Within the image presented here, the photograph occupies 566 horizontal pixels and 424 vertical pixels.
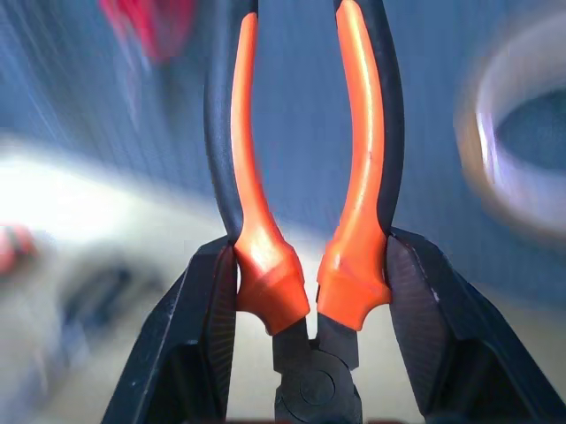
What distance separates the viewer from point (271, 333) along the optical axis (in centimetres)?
8.9

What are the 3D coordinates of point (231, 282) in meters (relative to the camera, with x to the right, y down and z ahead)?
(-0.012, 0.017, 0.087)

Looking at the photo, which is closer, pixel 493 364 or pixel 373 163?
pixel 493 364

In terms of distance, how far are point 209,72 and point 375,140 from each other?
48 millimetres

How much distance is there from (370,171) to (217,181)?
0.131 feet

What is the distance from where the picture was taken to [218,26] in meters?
0.093

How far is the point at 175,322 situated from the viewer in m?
0.066

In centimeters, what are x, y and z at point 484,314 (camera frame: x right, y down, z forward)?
(3.9, 2.0, 6.6)

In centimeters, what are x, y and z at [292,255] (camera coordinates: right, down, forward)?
(0.4, 1.1, 9.0)

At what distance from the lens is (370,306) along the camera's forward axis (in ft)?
0.287

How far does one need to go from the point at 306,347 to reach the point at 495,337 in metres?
0.042

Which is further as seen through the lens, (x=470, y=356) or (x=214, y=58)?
(x=214, y=58)

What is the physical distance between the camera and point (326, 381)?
8.5 centimetres

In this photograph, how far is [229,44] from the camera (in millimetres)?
92

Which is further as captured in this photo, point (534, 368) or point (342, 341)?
point (342, 341)

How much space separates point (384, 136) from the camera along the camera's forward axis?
3.51 inches

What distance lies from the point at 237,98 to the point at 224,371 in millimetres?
67

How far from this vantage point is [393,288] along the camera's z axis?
0.089m

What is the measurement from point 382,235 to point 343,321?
0.079 ft

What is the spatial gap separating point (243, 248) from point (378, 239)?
3.4 centimetres

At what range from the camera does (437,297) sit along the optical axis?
0.068 m
